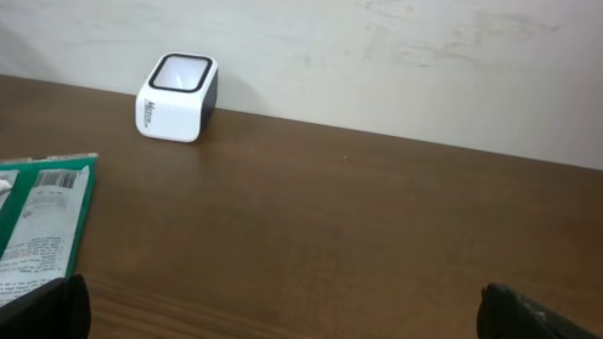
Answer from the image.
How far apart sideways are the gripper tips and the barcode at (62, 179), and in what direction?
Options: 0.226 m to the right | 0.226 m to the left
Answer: 0.226 m to the left
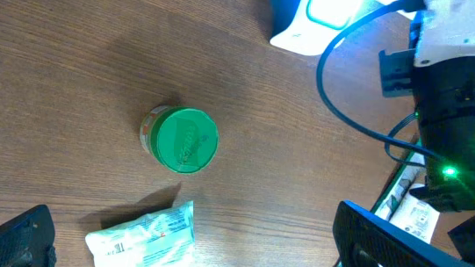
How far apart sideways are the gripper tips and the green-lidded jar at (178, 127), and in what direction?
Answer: 0.016 m to the left
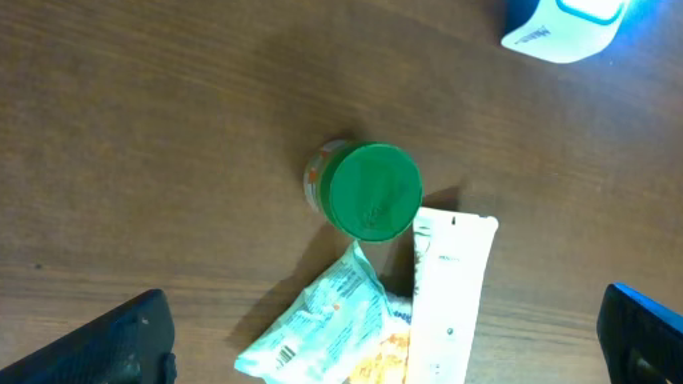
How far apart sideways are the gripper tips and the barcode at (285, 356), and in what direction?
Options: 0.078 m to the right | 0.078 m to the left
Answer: 0.078 m to the left
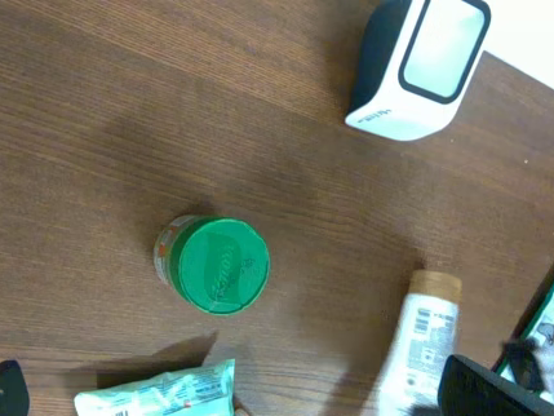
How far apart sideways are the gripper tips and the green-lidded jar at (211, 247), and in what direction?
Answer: 0.017 m to the left
